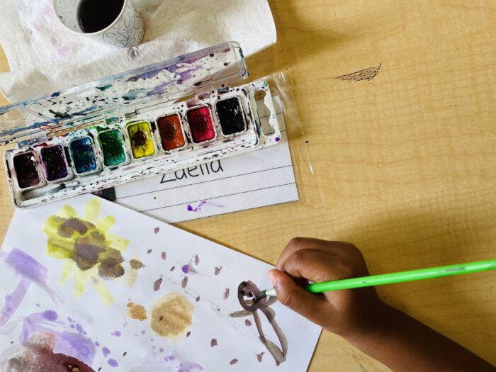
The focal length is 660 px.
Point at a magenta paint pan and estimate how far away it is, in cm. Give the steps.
Position in the image: (201, 124)
Endpoints: (197, 106), (205, 141)
Apparent size = sqrt((205 - 197)^2 + (141 - 106)^2) = 36 px
Physical size ≈ 2.6 cm
Distance = focal length * physical size / apparent size = 660 * 2.6 / 36 = 47.7 cm
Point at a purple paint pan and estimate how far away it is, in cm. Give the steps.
Position in the image: (55, 164)
Endpoints: (49, 146), (62, 181)
Apparent size = sqrt((62 - 49)^2 + (181 - 146)^2) = 37 px
Physical size ≈ 2.7 cm
Distance = focal length * physical size / apparent size = 660 * 2.7 / 37 = 48.2 cm
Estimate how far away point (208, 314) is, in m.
0.485
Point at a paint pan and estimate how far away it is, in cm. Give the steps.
Position in the image: (83, 156)
Endpoints: (79, 137), (88, 173)
Apparent size = sqrt((88 - 79)^2 + (173 - 137)^2) = 37 px
Physical size ≈ 2.7 cm
Distance = focal length * physical size / apparent size = 660 * 2.7 / 37 = 48.2 cm
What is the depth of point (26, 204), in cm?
48.3
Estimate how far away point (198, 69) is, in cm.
47.5
